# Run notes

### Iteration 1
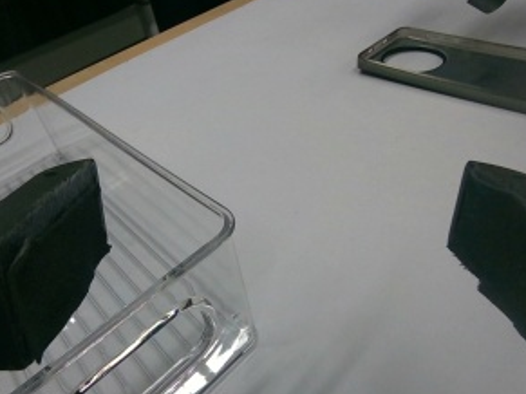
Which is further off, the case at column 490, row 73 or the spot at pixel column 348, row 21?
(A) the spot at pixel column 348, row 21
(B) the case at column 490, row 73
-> A

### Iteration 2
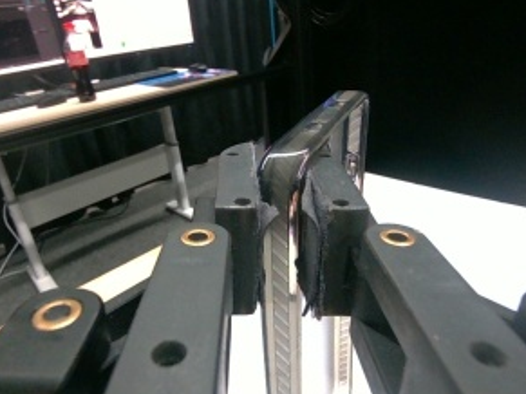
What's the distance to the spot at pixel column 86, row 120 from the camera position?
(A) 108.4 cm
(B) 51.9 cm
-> A
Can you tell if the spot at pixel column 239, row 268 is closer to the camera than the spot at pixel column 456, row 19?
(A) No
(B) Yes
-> B
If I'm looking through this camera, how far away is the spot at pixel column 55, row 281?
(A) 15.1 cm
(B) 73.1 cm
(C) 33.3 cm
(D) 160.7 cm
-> D
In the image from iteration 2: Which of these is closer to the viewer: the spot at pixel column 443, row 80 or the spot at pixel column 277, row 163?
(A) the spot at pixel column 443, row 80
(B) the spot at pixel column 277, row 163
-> B
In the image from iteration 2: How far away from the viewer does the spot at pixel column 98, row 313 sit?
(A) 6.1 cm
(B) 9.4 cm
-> A
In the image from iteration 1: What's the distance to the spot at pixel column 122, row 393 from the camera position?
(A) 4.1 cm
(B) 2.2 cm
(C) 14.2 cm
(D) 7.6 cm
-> C
